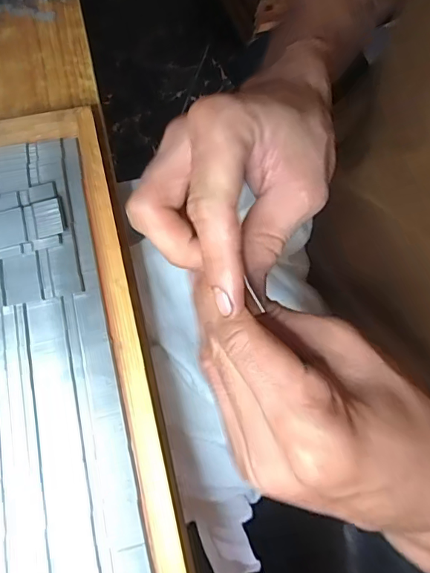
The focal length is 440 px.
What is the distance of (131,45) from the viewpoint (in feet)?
3.798

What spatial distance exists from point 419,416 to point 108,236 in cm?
17.2

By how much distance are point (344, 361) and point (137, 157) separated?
92.6 centimetres

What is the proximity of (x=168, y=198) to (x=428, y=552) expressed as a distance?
18.1cm

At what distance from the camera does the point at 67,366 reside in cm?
28.6

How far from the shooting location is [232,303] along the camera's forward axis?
0.200 meters

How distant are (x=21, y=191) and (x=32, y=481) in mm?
171

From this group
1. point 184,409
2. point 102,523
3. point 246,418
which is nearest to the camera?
point 246,418

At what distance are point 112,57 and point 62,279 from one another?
1073 millimetres

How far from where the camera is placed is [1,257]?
27.6 centimetres

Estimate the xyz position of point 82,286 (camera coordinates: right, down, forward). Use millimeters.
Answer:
(-89, -1, 292)

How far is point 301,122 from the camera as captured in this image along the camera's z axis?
21.5cm

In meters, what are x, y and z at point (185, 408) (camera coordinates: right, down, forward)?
(-0.029, 0.082, 0.376)

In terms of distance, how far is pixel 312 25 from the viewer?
0.307 meters

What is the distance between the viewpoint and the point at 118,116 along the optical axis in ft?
3.580

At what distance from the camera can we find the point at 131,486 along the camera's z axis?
0.285 meters

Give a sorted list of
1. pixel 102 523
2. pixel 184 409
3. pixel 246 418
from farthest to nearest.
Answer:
pixel 184 409, pixel 102 523, pixel 246 418

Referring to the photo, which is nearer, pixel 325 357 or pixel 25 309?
pixel 325 357

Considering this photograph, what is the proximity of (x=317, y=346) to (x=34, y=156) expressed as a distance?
8.59 inches

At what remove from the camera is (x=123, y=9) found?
1192mm

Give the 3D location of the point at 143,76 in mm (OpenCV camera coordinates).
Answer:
(-191, -583, 1119)

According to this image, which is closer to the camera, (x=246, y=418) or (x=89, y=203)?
(x=246, y=418)

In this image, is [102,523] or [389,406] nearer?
[389,406]
